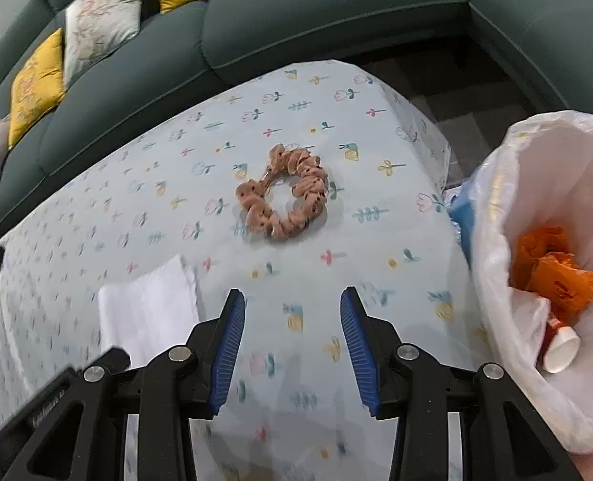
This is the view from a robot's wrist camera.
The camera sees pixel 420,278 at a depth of 7.0 in.
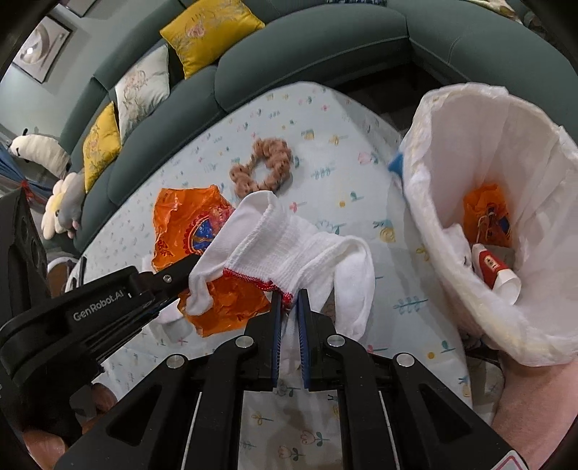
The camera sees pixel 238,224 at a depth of 5.2 in.
